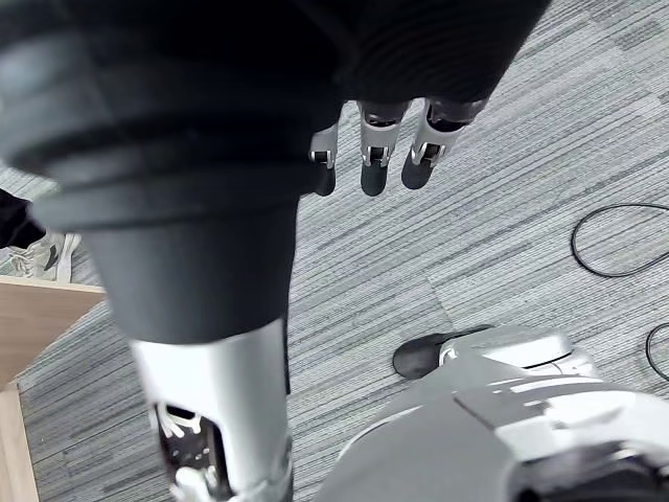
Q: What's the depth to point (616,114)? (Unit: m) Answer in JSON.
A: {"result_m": 0.527}
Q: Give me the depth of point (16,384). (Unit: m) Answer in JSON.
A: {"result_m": 0.792}
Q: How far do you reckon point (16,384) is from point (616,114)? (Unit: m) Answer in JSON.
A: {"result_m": 1.448}
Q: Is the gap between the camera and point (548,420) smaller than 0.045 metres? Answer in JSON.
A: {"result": false}
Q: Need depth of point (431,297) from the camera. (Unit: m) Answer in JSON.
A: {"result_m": 0.572}
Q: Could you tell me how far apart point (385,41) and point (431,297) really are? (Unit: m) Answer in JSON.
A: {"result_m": 0.550}
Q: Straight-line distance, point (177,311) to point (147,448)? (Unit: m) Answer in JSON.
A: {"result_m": 0.853}
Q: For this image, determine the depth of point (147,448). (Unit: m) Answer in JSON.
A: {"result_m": 0.700}
